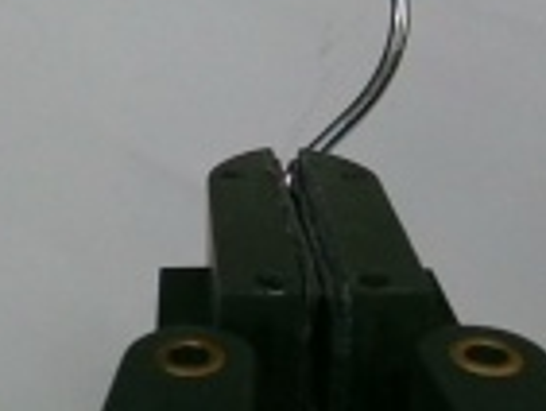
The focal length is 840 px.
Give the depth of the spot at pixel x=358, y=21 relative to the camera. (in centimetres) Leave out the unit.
23.2

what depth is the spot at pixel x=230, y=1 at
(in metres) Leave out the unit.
0.240

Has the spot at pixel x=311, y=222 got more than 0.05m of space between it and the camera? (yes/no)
Yes.

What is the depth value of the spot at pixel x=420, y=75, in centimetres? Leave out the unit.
21.9

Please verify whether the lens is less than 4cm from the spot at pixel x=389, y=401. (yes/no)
No.

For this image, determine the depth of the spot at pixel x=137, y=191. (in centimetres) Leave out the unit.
21.0

